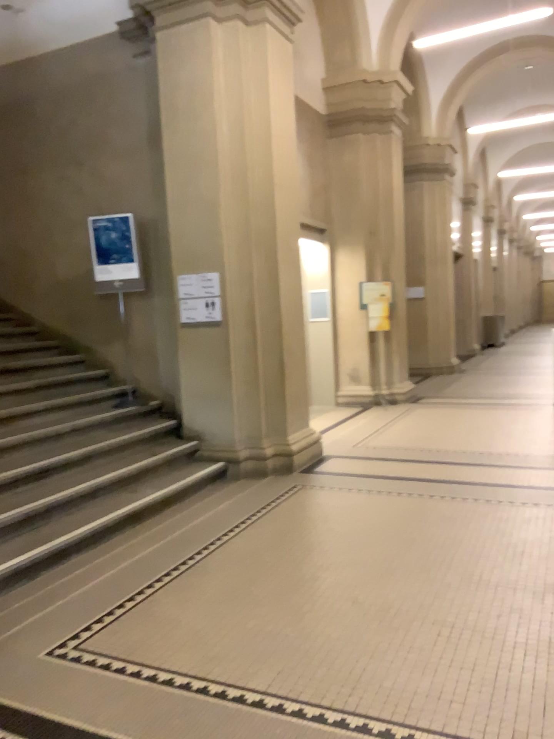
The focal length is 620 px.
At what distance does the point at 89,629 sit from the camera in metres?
2.89

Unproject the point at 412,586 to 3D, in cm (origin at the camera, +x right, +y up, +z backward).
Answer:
(68, -111, -315)

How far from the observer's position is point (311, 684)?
238 centimetres

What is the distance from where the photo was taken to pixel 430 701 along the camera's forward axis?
2.23m

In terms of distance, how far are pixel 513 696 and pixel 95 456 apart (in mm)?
3502

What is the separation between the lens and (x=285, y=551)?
370cm

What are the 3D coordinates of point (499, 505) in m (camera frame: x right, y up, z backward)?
(1.53, -0.96, -4.32)

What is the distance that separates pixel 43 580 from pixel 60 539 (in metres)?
0.37

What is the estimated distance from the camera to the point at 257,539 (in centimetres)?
391

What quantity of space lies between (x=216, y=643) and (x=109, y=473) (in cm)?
221

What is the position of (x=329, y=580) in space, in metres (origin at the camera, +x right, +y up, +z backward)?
(0.27, -1.12, -3.27)

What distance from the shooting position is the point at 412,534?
12.7ft

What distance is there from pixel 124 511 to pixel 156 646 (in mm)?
1597

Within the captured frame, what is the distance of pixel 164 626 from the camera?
2.89 metres

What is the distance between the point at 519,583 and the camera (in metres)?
3.14

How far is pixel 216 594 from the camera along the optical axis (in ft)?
10.4
